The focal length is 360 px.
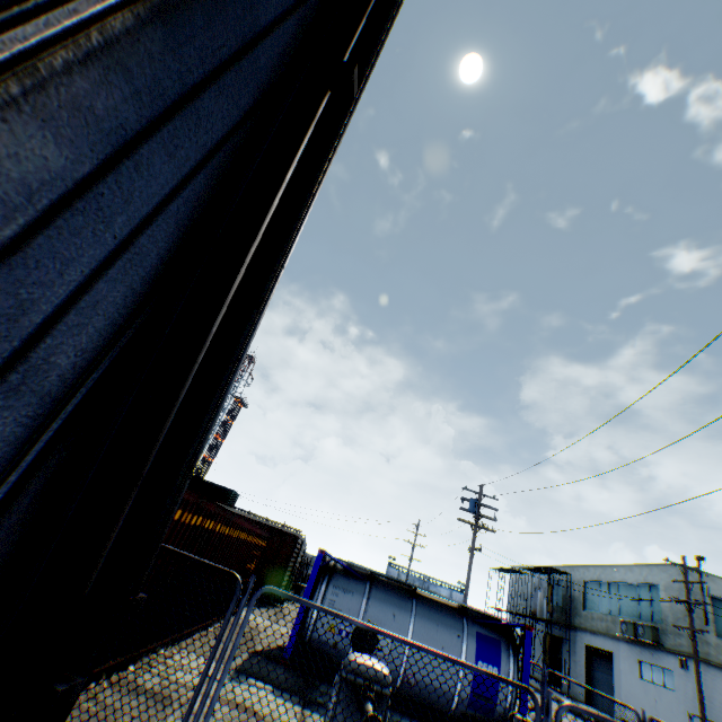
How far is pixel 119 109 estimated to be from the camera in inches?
66.2

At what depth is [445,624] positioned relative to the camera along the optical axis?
35.9 feet

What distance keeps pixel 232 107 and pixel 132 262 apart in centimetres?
132

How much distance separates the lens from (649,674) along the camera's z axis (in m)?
24.3

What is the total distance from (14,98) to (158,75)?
77cm

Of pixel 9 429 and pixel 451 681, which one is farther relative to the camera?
pixel 451 681

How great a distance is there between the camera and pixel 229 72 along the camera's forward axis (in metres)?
2.33

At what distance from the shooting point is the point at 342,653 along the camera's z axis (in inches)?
412

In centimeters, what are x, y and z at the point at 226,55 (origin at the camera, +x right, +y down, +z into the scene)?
(-84, -190, 225)

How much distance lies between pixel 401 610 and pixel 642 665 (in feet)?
87.4

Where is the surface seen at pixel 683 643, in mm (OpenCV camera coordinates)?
(20005, 17552, 22422)

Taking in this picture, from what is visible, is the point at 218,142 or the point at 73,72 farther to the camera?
the point at 218,142

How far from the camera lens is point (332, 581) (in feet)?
37.1

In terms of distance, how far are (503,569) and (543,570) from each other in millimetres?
5502

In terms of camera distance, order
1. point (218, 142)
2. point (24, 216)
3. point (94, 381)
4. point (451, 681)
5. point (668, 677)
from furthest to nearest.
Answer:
1. point (668, 677)
2. point (451, 681)
3. point (218, 142)
4. point (94, 381)
5. point (24, 216)

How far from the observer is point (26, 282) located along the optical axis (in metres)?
1.52

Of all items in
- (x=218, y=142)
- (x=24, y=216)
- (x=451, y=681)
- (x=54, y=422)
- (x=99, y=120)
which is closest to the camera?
(x=24, y=216)

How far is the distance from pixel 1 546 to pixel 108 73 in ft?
7.50

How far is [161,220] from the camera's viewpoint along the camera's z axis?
2.15 meters

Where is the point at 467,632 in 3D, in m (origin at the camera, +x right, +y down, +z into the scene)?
(3.22, 8.18, 10.89)

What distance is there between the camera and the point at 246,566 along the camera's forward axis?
43.4ft

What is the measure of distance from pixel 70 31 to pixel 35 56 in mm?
198

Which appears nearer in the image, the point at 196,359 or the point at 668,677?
the point at 196,359
